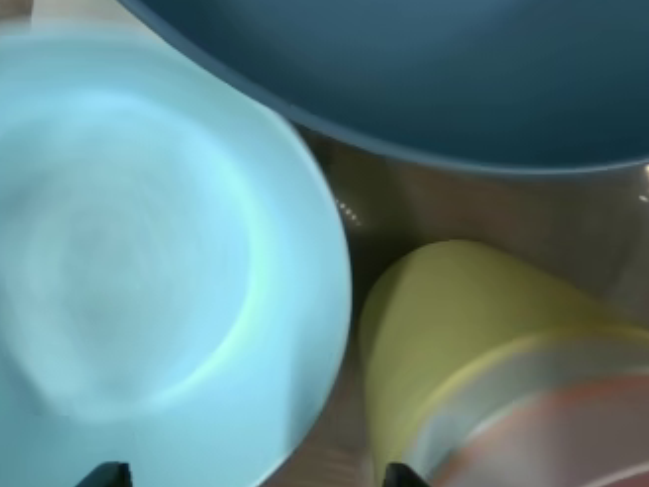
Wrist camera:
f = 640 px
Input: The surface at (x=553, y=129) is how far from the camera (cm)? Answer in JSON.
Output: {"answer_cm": 13.0}
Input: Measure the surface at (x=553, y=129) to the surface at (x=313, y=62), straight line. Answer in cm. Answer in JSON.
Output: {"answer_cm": 5.0}
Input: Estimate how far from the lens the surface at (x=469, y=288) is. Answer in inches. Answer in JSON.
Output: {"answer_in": 6.8}
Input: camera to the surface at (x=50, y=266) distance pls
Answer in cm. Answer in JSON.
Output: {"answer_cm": 20.2}
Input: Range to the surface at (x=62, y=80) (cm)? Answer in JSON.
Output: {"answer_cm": 17.3}
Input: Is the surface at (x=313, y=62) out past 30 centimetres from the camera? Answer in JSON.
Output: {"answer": false}
